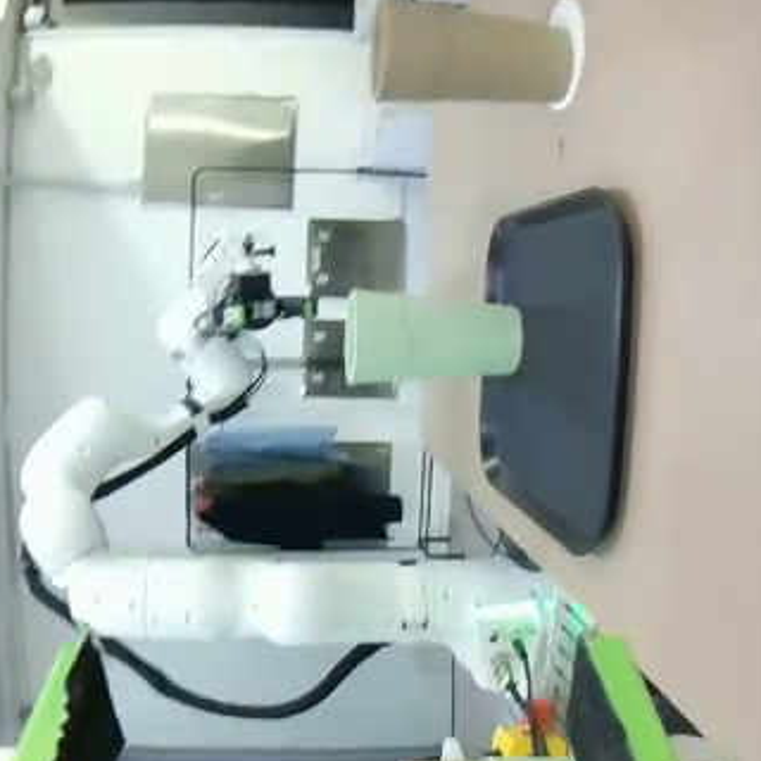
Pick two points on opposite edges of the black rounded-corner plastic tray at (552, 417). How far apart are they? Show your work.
Physical span ≈ 26.3 cm
Opposite edges: (549, 532), (564, 197)
Span in pixels = √((564 - 549)² + (532 - 197)²) = 335 px
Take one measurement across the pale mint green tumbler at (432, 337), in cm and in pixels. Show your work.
Physical span ≈ 7.1 cm
Opposite edges: (432, 300), (432, 379)
Span in pixels = 379 - 300 = 79 px
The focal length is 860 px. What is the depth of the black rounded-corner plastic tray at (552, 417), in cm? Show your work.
Depth = focal length × physical span / span in pixels = 860 × 26.3 / 335 = 67.5 cm
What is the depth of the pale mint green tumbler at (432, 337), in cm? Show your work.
Depth = focal length × physical span / span in pixels = 860 × 7.1 / 79 = 77.3 cm
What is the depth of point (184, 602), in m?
1.07
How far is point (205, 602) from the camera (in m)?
1.06
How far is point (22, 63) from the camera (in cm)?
412.4
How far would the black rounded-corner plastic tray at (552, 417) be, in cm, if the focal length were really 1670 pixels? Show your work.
Depth = focal length × physical span / span in pixels = 1670 × 26.3 / 335 = 131.1 cm
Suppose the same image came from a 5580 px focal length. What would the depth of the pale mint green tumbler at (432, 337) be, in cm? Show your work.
Depth = focal length × physical span / span in pixels = 5580 × 7.1 / 79 = 501.5 cm
